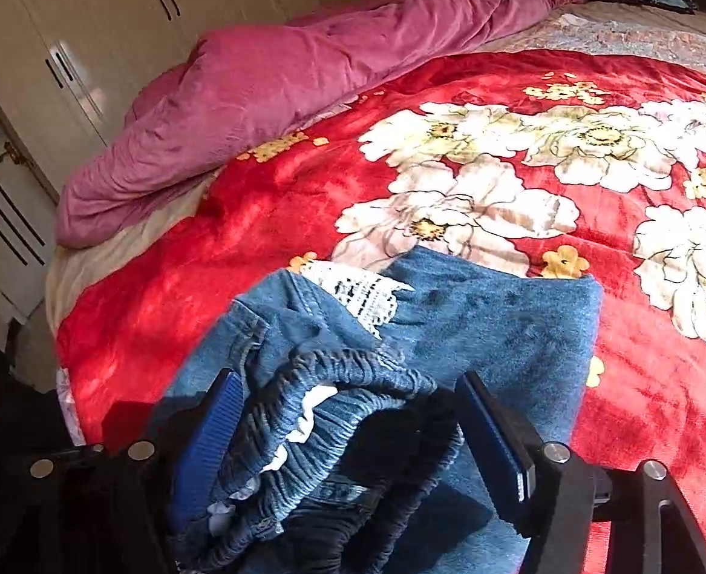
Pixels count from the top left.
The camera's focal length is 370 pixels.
Query: the depth at the waistband at (x=351, y=430)? A rough figure will do.
Result: 12 centimeters
Query: Quick one: pixel (x=584, y=139) or the pink duvet at (x=291, y=66), which is farther out from the camera?
Result: the pink duvet at (x=291, y=66)
Query: Pixel (x=630, y=364) is how far from the camera? A rough figure will do.
Result: 14 centimeters
